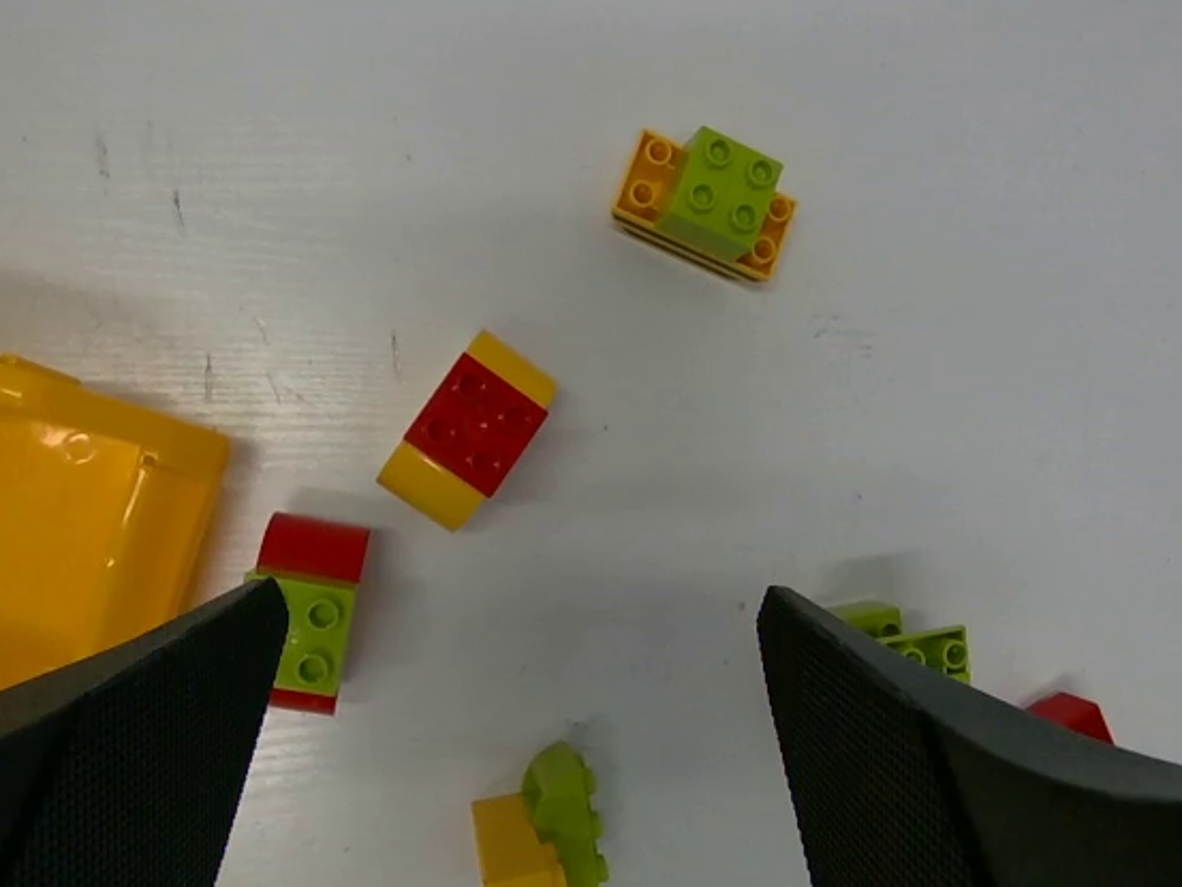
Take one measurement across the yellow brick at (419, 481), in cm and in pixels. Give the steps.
True span ≈ 3.2 cm
Edges: (388, 460), (471, 516)
Span in pixels = √((471 − 388)² + (516 − 460)²) = 100 px
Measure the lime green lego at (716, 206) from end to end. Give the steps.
True span ≈ 3.6 cm
Edges: (700, 251), (738, 145)
Span in pixels = √((738 − 700)² + (251 − 145)²) = 113 px
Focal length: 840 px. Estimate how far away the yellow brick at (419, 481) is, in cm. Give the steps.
Depth = focal length × true span ÷ span in pixels = 840 × 3.2 ÷ 100 = 26.9 cm
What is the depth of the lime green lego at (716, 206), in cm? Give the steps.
Depth = focal length × true span ÷ span in pixels = 840 × 3.6 ÷ 113 = 26.8 cm
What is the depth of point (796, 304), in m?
0.324
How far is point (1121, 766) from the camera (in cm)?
7.3
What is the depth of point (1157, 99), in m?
0.348
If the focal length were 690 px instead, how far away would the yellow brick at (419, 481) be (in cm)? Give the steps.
Depth = focal length × true span ÷ span in pixels = 690 × 3.2 ÷ 100 = 22.1 cm
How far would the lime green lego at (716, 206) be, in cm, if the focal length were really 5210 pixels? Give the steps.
Depth = focal length × true span ÷ span in pixels = 5210 × 3.6 ÷ 113 = 166.0 cm
